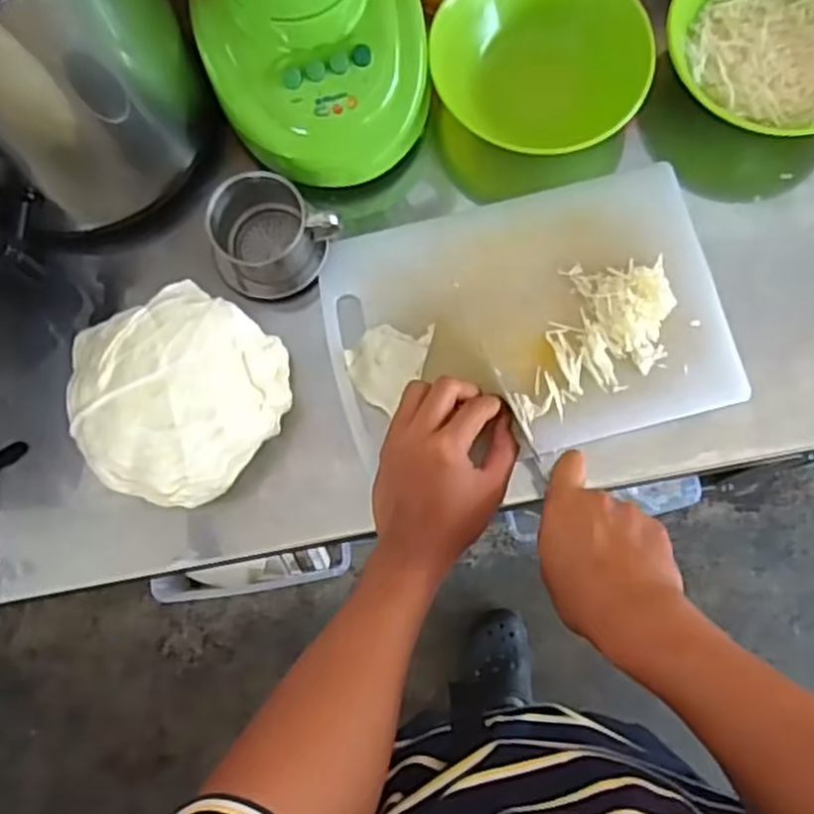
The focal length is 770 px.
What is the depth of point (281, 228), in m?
0.570
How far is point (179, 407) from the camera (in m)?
0.525
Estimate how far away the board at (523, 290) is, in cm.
60.6
